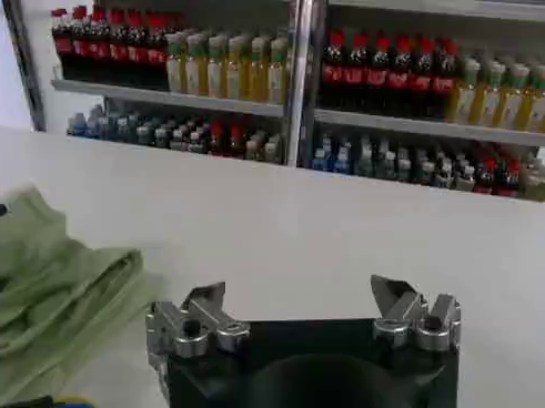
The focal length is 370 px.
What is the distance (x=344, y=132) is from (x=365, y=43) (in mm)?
375

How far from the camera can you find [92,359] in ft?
0.89

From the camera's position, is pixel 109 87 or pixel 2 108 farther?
pixel 2 108

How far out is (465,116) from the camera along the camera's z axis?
3.863 feet

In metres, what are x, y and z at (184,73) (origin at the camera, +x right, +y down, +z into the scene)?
(-0.306, -0.457, 1.317)

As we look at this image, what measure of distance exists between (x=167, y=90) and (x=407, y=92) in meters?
0.84

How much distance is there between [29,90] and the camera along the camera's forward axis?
2079 millimetres

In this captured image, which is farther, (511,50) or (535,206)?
(511,50)

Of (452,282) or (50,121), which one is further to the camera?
(50,121)

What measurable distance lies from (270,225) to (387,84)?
937 mm

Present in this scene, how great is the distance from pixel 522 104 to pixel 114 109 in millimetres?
1576

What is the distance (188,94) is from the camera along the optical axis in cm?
133.3

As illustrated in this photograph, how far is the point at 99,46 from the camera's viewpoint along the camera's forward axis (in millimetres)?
1331

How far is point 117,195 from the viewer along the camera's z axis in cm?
49.3

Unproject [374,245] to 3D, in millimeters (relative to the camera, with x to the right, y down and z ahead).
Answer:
(119, 48, 421)

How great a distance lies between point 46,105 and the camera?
7.157 ft

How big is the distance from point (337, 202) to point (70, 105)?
2.11 m

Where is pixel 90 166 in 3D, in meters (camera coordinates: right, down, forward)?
(-0.273, -0.056, 0.567)

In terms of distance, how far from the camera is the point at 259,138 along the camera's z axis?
1421mm

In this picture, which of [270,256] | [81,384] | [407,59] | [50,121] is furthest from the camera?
[50,121]

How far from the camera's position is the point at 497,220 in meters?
0.49

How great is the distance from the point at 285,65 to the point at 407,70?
0.40 meters

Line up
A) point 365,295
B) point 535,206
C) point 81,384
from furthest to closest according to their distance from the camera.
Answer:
point 535,206 → point 365,295 → point 81,384
